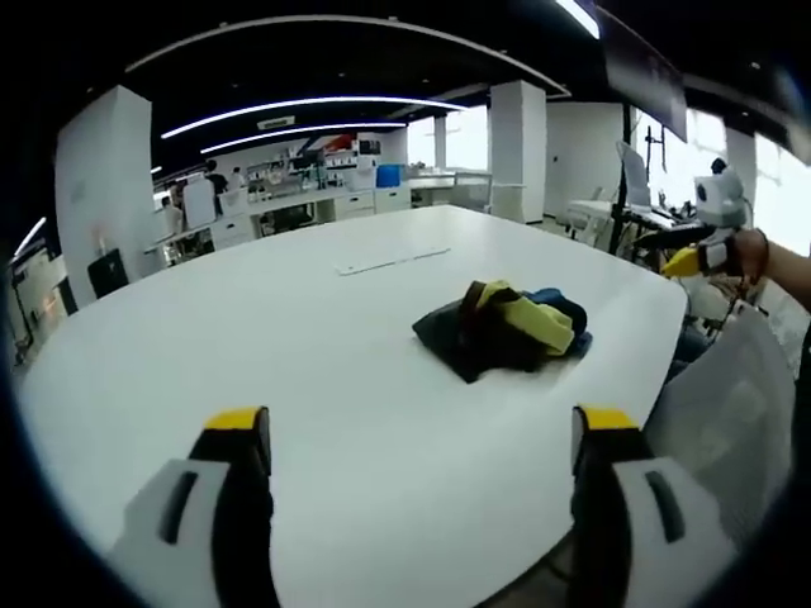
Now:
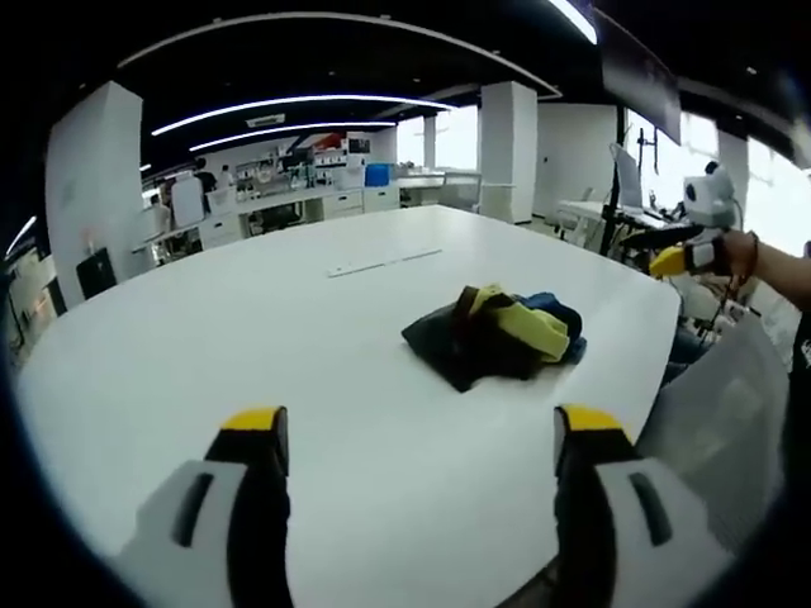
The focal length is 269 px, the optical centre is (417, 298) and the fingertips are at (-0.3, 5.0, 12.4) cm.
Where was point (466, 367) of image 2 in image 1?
[473, 359]
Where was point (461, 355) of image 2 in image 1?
[467, 346]
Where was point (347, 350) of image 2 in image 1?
[358, 344]
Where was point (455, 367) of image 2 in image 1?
[463, 360]
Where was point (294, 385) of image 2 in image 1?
[299, 383]
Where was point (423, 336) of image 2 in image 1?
[432, 329]
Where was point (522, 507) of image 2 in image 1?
[526, 503]
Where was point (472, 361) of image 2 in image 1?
[478, 353]
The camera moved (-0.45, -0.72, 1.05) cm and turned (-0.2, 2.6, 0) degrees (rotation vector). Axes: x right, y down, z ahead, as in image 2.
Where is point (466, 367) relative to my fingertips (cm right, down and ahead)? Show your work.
Same point in image 1: (473, 359)
Lens distortion: small
Corrected for the turn = (473, 359) rotated by (0.2, -2.6, 0) degrees = (460, 358)
Disparity in y = 358 - 367 = -9 px, too small to triangulate
Depth by eye: about 29.8 cm
Right of the camera: about 5.7 cm
Down from the camera: about 7.9 cm
Offset = (right, down, depth) - fingertips = (5.7, 7.9, 29.8) - (-0.3, 5.0, 12.4) = (6.0, 2.9, 17.4) cm
If I closed now, would that point be between the fingertips? no
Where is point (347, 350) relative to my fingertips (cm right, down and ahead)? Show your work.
Same point in image 1: (358, 344)
Lens distortion: small
Corrected for the turn = (358, 344) rotated by (0.2, -2.6, 0) degrees = (345, 344)
Disparity in y = 344 - 350 = -6 px, too small to triangulate
Depth by eye: about 34.3 cm
Right of the camera: about -9.2 cm
Down from the camera: about 6.8 cm
Offset = (right, down, depth) - fingertips = (-9.2, 6.8, 34.3) - (-0.3, 5.0, 12.4) = (-8.9, 1.8, 21.9) cm
If I closed now, would that point be between the fingertips? no
